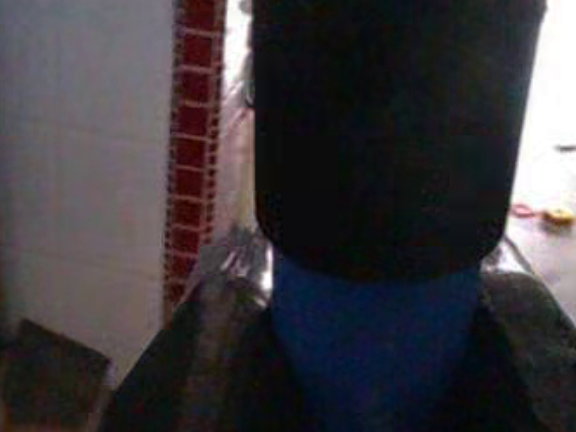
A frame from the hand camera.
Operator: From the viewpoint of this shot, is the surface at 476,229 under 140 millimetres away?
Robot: Yes.
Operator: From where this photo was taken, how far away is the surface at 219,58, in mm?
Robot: 904 millimetres.
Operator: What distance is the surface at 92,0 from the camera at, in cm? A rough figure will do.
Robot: 90 centimetres.
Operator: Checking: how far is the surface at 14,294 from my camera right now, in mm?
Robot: 1138 millimetres.
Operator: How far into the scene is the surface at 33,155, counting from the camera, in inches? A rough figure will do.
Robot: 40 inches.
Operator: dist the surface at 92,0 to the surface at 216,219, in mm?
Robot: 340 millimetres.
